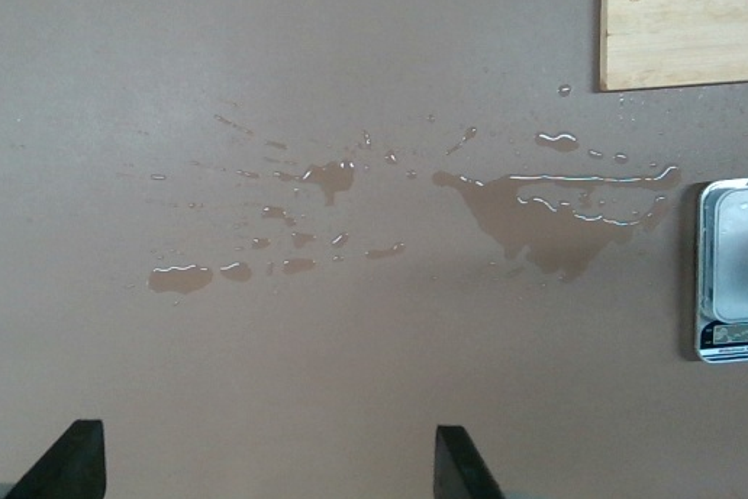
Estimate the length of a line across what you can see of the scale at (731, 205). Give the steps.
Actual span ≈ 20.3 cm
Opposite edges: (730, 180), (730, 361)
Span in pixels = 361 − 180 = 181 px
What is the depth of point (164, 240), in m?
0.627
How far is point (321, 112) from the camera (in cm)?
59.6
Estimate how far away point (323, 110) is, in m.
0.596
